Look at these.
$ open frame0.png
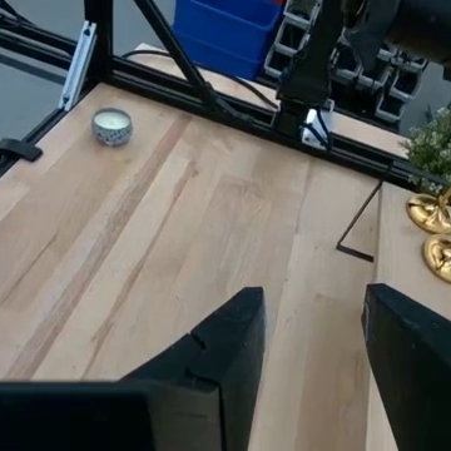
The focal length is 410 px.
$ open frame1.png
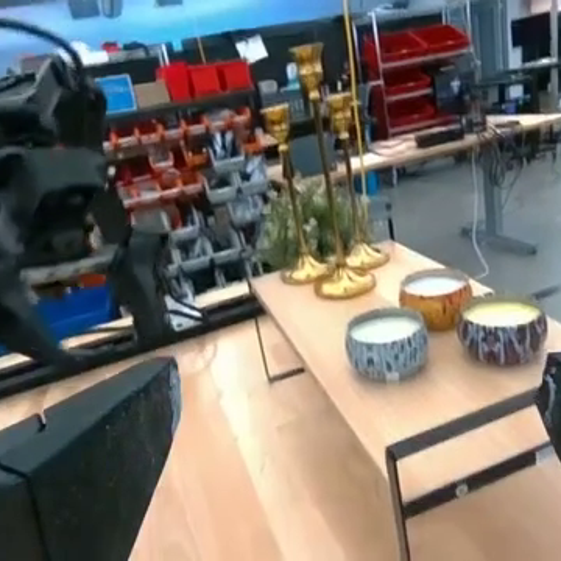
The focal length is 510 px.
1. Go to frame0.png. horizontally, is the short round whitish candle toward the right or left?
left
